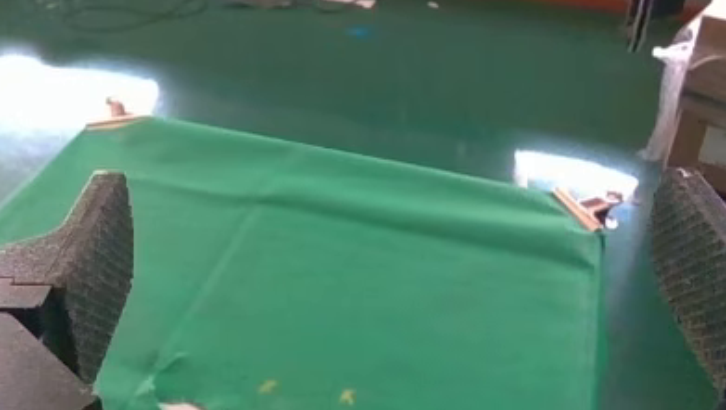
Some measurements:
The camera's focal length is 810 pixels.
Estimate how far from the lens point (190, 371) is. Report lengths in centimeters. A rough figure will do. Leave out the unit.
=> 67
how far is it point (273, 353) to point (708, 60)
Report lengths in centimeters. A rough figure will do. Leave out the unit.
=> 120
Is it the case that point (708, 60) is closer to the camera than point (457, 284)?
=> nope
